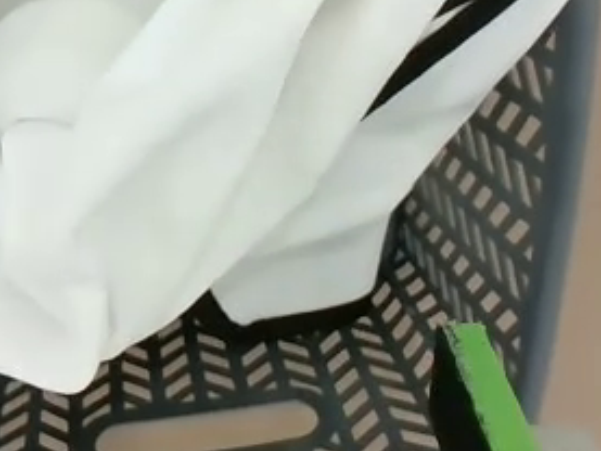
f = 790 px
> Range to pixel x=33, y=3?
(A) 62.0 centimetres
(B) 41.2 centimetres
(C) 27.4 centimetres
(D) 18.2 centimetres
(D) 18.2 centimetres
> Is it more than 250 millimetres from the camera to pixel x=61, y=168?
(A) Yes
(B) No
(B) No
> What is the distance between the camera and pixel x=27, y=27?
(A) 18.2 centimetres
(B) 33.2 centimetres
(A) 18.2 centimetres
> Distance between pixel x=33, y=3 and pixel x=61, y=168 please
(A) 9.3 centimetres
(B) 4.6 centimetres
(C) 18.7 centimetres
(B) 4.6 centimetres
